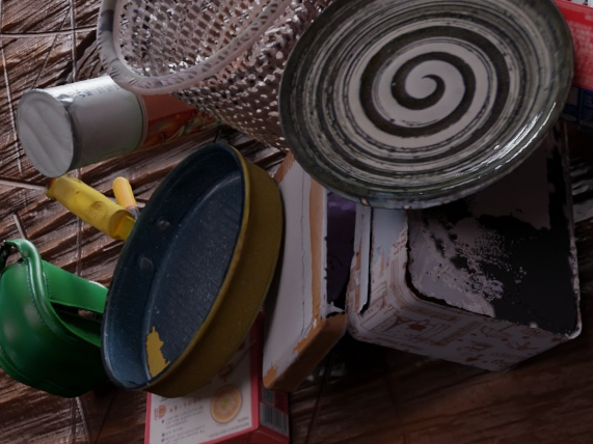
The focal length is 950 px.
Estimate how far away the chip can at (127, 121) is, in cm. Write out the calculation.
Edge pixels: (33, 166), (204, 113)
Real span parallel to the image plane ≈ 15.4 cm
Span in the image = sqrt((204 - 33)^2 + (166 - 113)^2) = 179 px
Distance = focal length * real span / span in the image = 950 * 15.4 / 179 = 81.7 cm
